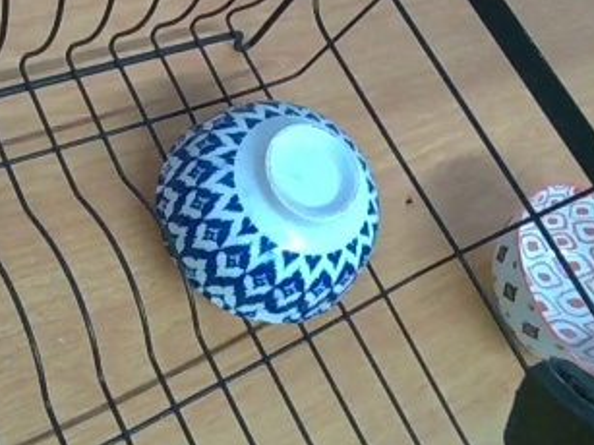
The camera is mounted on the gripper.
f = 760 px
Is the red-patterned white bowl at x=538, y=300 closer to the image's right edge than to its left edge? yes
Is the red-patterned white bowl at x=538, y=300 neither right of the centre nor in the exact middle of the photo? no
